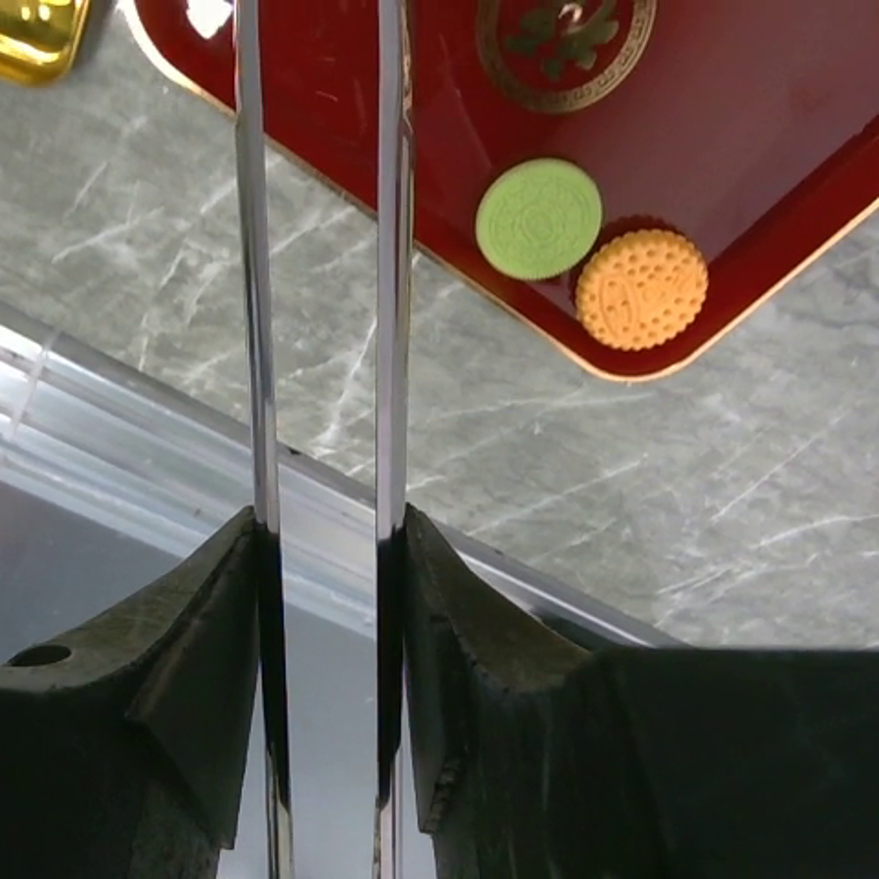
In the pointing direction, the distance still to close between the jaws and the orange cookie at (641, 286) is 13.4 cm.
The left-right offset of the red tray at (784, 110) with respect to the end effector is 14.7 cm to the right.
The TCP must translate sideways to align with the orange cookie at (641, 286), by 11.0 cm to the right.
The gold emblem at (564, 37) is at a depth of 22.7 cm.
Distance from the fingertips to the green cookie at (541, 218): 16.0 cm.
Measured against the claw, the gold emblem at (564, 37) lies right.
